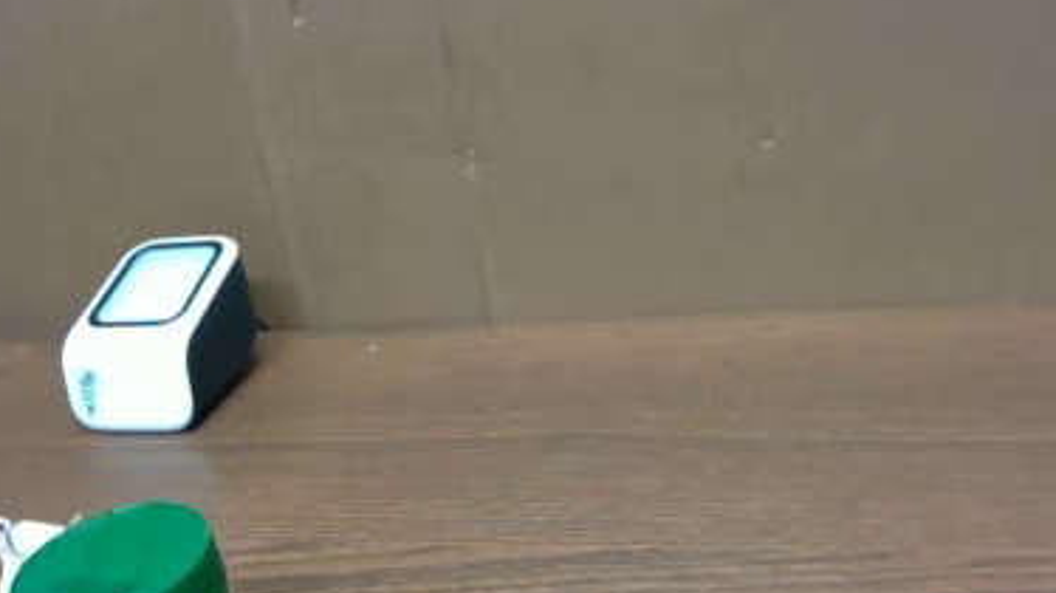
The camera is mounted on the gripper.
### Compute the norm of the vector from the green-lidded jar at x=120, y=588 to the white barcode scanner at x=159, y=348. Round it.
29 cm

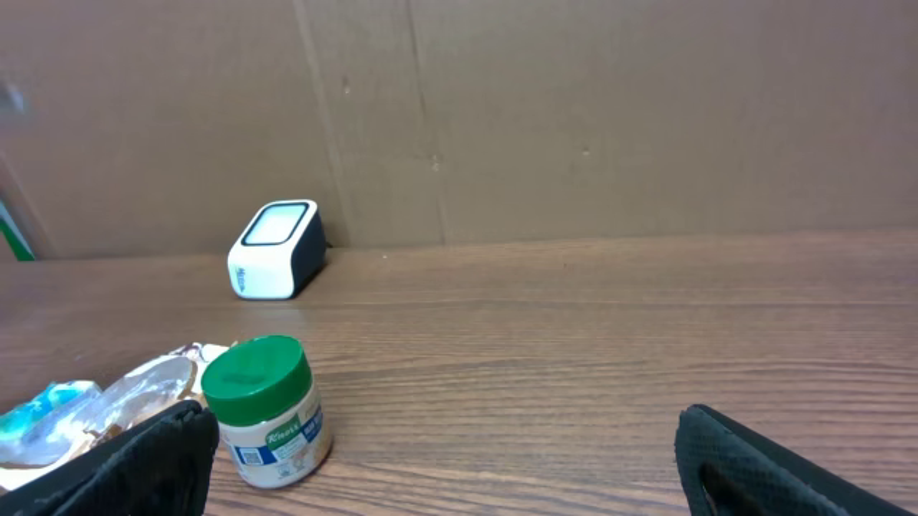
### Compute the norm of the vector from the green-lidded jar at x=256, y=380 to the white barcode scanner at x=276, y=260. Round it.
29 cm

